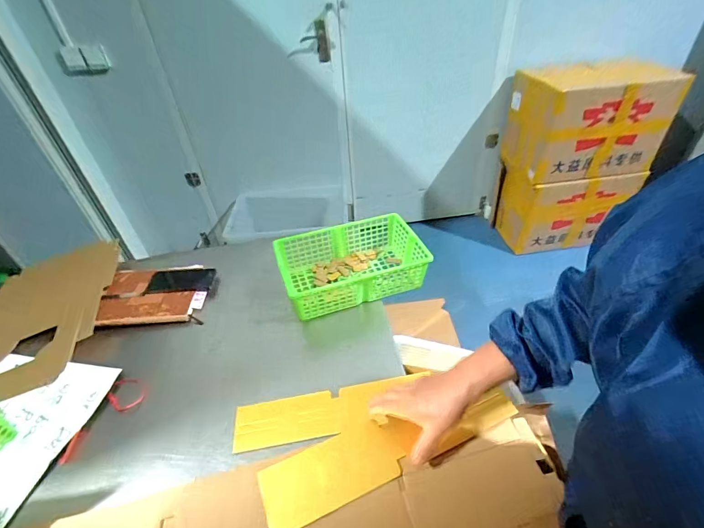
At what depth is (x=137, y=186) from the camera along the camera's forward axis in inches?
70.62

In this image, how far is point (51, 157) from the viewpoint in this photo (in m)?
1.518

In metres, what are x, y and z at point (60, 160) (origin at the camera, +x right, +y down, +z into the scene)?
(-1.258, -0.447, 1.546)

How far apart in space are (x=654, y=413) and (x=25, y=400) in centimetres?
96.6

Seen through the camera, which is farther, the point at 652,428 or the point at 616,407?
the point at 616,407

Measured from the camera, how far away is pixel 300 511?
0.448 metres

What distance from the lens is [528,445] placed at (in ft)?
1.627

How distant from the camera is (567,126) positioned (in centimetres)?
153.5

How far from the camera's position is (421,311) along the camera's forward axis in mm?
1627

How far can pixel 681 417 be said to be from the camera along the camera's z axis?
20.2 cm

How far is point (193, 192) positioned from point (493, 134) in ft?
5.558

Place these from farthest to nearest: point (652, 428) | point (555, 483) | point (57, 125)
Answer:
point (57, 125)
point (555, 483)
point (652, 428)

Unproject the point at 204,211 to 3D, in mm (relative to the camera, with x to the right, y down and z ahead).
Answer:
(-802, -284, 1945)

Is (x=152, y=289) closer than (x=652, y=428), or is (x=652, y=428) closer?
(x=652, y=428)

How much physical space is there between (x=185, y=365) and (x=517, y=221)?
167.1cm

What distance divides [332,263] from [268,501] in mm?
576

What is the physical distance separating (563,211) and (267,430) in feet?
5.672

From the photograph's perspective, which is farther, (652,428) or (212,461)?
(212,461)

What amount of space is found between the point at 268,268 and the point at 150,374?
374mm

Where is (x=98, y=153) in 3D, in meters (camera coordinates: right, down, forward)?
(-1.193, -0.521, 1.683)

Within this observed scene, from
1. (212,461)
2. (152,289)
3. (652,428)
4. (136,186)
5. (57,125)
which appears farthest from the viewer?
(136,186)

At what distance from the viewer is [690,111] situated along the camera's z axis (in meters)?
1.742

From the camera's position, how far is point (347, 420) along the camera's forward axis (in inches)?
24.95
